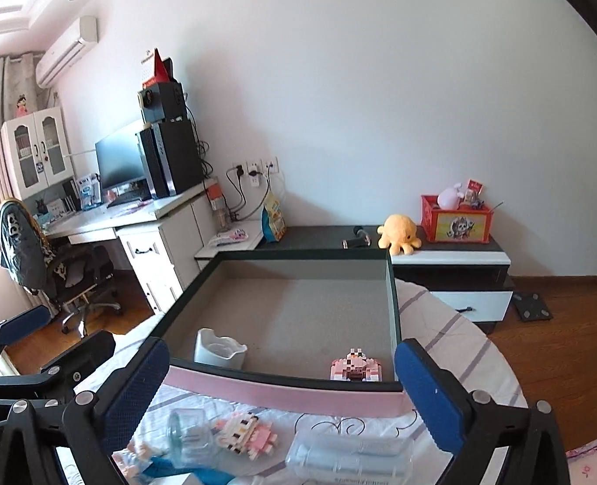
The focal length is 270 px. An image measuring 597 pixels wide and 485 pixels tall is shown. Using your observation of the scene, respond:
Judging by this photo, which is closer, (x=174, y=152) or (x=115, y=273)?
(x=174, y=152)

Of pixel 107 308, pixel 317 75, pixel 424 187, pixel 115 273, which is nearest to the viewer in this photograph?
pixel 317 75

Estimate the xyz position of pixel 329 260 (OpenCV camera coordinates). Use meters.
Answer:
(0.049, 0.028, 0.416)

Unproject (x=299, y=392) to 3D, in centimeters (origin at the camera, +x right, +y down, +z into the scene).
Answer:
(0.2, 13.0, 21.0)

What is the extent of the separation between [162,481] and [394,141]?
4.559 feet

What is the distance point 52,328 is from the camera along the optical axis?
1.443 meters

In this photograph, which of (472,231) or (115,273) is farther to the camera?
(115,273)

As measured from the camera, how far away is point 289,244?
1297mm

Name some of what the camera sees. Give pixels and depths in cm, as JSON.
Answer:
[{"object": "pink-sided box", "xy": [285, 396], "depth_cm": 21.7}, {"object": "striped bed", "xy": [452, 328], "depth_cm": 29.2}, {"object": "white cup", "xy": [218, 352], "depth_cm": 26.9}]

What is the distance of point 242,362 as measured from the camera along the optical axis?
278 millimetres

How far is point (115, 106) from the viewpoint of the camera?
1382 mm

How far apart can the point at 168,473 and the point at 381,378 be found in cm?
22.3

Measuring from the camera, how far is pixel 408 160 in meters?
1.214

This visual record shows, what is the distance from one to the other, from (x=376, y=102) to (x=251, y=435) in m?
1.328

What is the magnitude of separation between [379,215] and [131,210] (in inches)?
49.73

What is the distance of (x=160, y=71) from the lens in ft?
3.355

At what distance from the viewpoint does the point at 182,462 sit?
15.1 cm

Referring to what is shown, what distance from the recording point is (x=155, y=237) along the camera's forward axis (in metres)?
1.049
